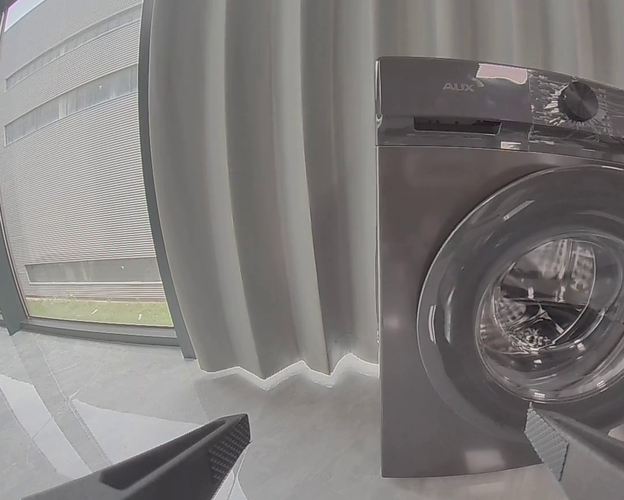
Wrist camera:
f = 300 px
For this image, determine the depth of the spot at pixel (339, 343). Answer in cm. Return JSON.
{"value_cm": 99.2}
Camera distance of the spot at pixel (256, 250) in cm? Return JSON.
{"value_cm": 90.6}
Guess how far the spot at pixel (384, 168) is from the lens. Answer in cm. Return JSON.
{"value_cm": 39.6}
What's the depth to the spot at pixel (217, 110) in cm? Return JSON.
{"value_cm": 81.0}
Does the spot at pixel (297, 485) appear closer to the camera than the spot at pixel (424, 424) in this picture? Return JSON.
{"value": false}
